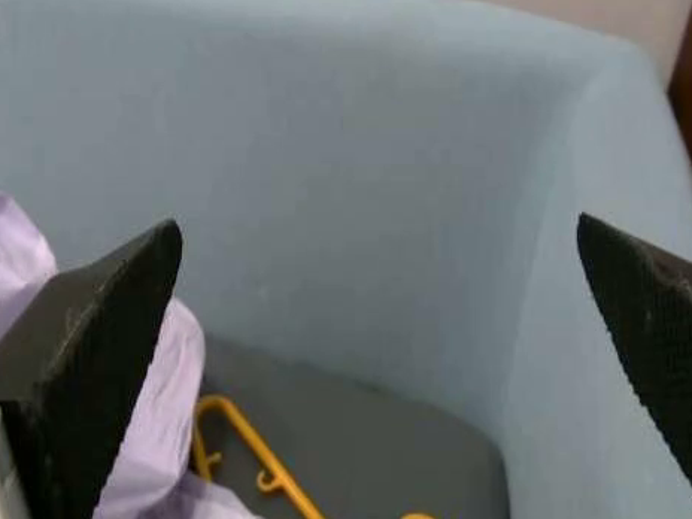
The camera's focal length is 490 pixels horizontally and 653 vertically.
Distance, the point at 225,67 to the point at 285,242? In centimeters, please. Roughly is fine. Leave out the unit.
19
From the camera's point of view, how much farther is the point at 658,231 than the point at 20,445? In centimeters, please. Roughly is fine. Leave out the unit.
32
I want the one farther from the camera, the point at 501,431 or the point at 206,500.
point at 501,431
